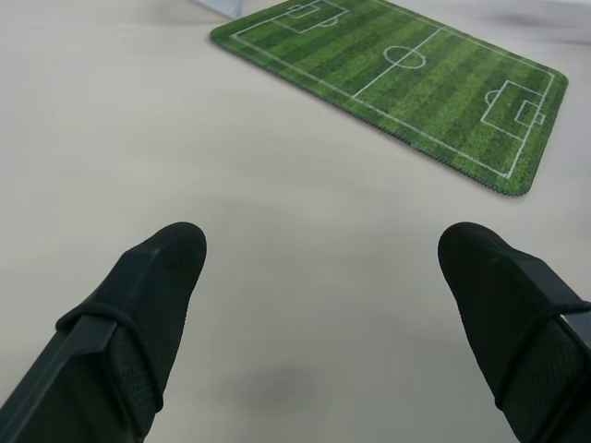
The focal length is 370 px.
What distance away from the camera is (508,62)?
11.08 inches

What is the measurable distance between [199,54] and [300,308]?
0.612 feet

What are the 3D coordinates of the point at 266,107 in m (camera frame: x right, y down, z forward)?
(-0.017, -0.066, 0.206)

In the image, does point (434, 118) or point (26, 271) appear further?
point (434, 118)

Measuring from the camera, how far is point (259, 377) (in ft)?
0.352

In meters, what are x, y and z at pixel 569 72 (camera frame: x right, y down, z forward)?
(0.216, -0.119, 0.283)

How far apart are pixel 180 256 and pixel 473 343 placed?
73mm

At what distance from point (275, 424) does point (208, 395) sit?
20mm

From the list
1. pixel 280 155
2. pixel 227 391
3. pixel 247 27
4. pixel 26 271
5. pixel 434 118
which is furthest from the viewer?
pixel 247 27

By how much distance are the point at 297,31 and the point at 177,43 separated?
0.292 feet

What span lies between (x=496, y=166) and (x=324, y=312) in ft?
0.439

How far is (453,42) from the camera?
0.960 feet

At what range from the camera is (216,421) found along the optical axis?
9.4 centimetres

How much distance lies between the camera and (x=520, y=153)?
0.204 m

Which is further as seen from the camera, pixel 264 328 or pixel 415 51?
pixel 415 51

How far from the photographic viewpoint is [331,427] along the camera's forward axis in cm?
10.4

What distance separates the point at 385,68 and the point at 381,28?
2.71 inches

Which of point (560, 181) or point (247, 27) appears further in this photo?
point (247, 27)

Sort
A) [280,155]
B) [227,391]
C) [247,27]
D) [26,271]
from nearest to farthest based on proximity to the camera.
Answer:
[227,391], [26,271], [280,155], [247,27]

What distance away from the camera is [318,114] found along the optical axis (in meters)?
0.207

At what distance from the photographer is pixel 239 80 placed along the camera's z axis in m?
0.220

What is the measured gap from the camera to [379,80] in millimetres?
239

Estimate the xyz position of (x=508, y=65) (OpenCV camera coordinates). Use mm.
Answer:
(164, -122, 278)
